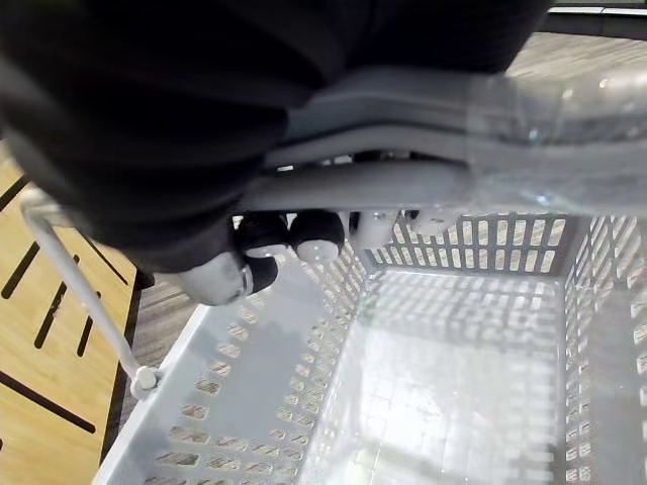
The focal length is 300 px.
In terms of distance to the camera, which is greater: the spot at pixel (526, 173) or the spot at pixel (404, 282)?

the spot at pixel (404, 282)

camera to the spot at pixel (200, 453) distance pls
Answer in inches.

~7 inches

Measure the spot at pixel (340, 159) to the spot at pixel (513, 427), straight line. Answer in inches.

~12 inches

Compute the norm of the vector from the spot at pixel (264, 347) to the spot at pixel (404, 282). Answer in inches.

~8 inches

Camera distance of the spot at pixel (513, 427) (inches)?

~11 inches

